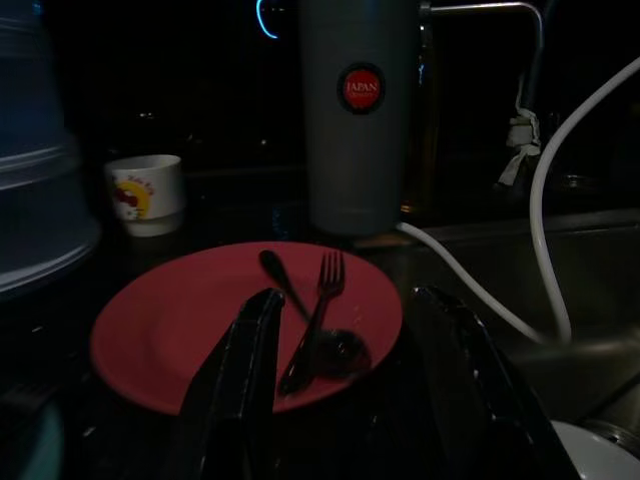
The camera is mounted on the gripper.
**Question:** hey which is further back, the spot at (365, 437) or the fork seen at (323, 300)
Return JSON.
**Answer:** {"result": "fork seen at (323, 300)"}

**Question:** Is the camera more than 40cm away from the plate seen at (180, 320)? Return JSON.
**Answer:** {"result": false}

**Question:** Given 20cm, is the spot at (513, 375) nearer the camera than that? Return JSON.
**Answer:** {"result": true}

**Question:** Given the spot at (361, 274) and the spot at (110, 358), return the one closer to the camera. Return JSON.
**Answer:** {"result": "spot at (110, 358)"}

